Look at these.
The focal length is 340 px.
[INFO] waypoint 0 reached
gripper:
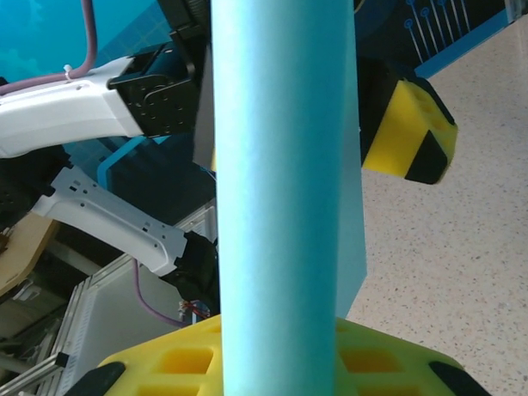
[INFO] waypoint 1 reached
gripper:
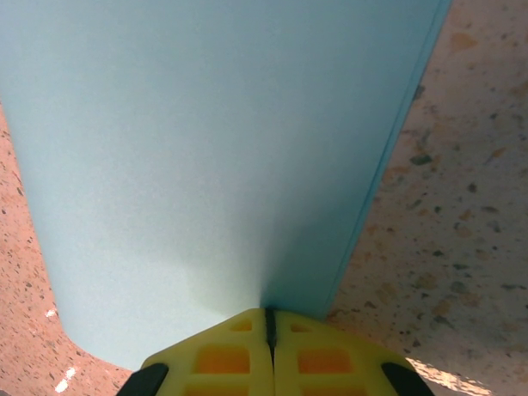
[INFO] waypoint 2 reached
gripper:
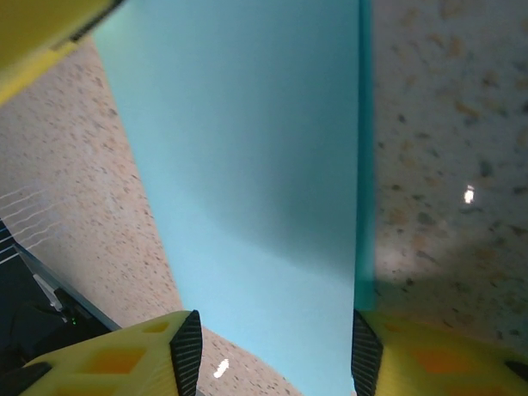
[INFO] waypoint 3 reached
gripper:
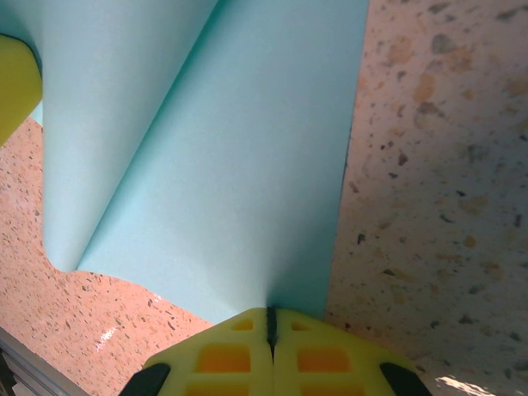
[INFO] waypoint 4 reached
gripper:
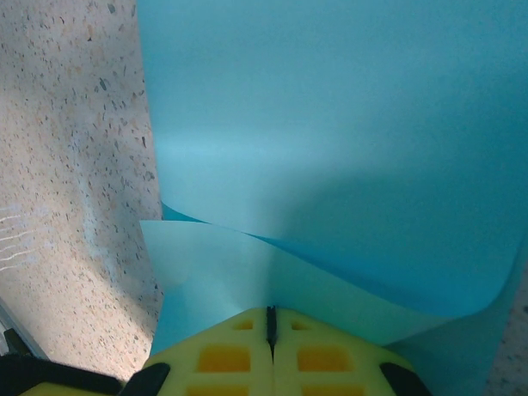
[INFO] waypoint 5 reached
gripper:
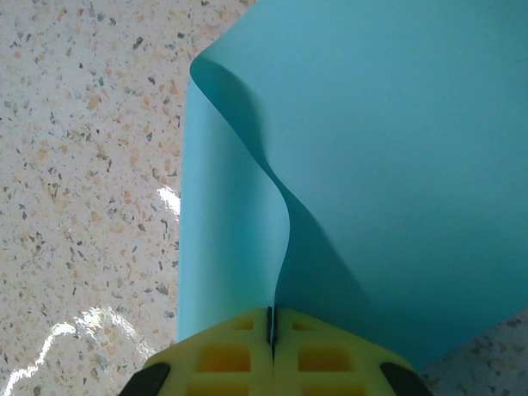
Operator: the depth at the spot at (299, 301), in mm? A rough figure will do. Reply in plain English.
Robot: I'd estimate 91 millimetres.
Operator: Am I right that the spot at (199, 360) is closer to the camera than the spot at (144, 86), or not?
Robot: yes
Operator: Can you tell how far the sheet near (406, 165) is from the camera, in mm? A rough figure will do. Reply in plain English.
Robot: 81 millimetres or so.
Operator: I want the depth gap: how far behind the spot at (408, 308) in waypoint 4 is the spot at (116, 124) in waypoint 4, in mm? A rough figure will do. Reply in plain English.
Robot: Close to 58 millimetres.
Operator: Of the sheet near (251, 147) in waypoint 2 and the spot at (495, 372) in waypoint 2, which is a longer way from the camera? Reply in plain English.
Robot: That would be the sheet near (251, 147) in waypoint 2.
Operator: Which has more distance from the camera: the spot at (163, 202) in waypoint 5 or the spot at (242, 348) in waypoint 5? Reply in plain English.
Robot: The spot at (163, 202) in waypoint 5 is the more distant one.
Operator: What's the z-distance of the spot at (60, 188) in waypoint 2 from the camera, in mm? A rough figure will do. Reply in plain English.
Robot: Maybe 236 millimetres.
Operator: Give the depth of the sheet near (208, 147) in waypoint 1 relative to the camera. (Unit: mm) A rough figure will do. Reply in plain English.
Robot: The depth is 77 millimetres.
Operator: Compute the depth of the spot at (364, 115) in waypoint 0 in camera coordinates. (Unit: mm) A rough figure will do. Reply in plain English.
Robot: It's about 214 millimetres away.
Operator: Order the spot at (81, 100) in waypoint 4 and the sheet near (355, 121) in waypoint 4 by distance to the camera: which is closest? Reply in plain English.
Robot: It looks like the sheet near (355, 121) in waypoint 4 is nearer.
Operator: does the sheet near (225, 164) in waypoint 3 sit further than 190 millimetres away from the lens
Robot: no
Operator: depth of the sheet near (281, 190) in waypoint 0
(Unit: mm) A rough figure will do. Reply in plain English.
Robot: Approximately 45 millimetres.
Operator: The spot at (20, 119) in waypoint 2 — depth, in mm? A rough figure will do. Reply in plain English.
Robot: It's roughly 215 millimetres from the lens.
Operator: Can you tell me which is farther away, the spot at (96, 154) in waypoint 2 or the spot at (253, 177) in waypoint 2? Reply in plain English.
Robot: The spot at (96, 154) in waypoint 2, by depth.
